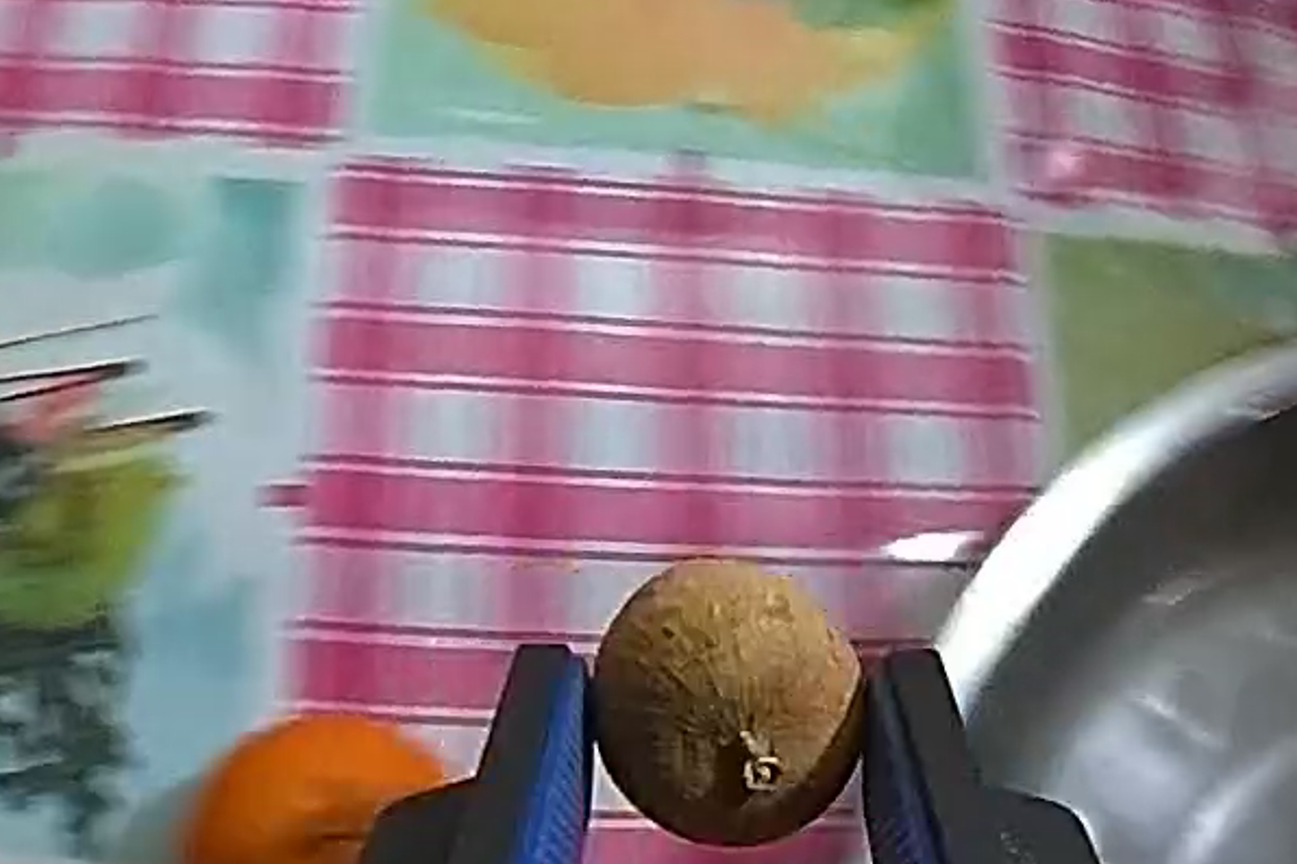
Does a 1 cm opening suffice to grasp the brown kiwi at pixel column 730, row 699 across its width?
No
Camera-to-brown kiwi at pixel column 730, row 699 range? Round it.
From where the picture was taken, the brown kiwi at pixel column 730, row 699 is about 11 cm away.
